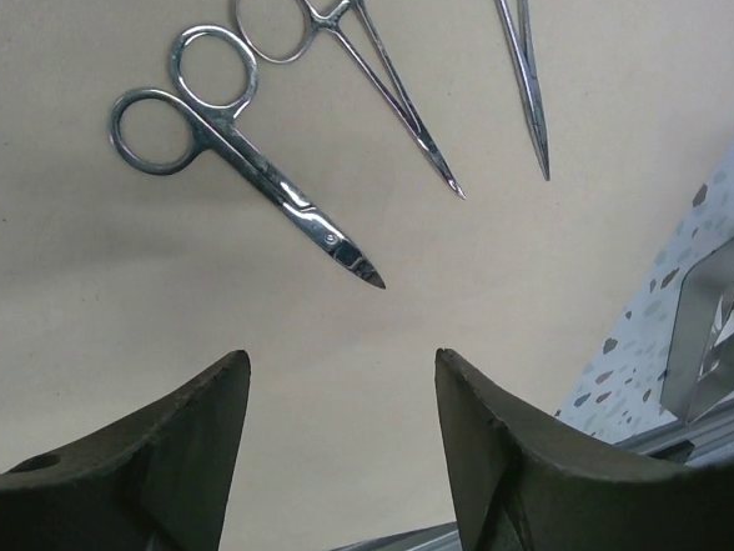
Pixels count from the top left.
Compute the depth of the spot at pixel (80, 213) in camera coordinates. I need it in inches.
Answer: ~6.2 in
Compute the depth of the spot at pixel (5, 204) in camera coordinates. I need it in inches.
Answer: ~5.7 in
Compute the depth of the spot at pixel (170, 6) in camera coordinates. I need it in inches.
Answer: ~5.5 in
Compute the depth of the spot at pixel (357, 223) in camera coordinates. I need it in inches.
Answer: ~8.2 in
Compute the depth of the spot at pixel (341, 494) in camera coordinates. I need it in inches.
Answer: ~12.0 in
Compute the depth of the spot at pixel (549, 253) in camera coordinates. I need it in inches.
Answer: ~11.1 in
